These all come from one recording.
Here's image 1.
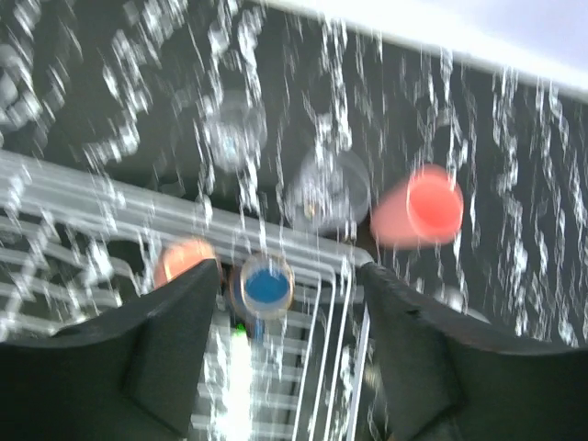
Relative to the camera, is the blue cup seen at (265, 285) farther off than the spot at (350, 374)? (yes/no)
no
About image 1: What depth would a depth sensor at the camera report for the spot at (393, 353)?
108 millimeters
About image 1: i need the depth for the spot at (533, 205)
614 millimeters
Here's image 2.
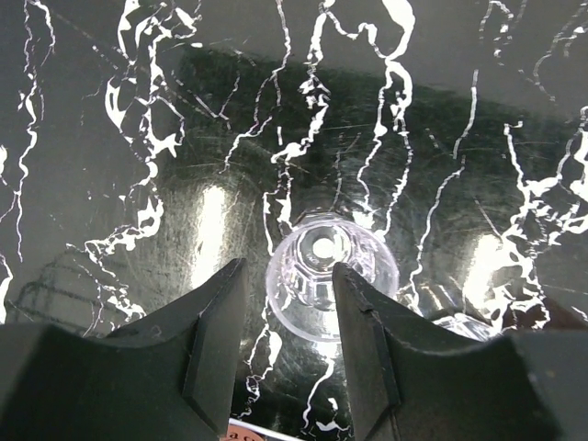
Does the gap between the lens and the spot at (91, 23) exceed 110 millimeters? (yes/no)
yes
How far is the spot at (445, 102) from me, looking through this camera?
222 millimeters
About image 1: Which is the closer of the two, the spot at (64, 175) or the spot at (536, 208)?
the spot at (64, 175)
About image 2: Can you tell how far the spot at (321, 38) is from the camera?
216 millimeters
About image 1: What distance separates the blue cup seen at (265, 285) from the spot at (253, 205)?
149 millimeters
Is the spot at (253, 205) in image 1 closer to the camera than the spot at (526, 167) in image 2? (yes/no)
no
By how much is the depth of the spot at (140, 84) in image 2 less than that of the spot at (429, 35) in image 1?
396 millimeters
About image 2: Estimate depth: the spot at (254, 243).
242 millimeters
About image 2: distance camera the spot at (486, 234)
239 millimeters
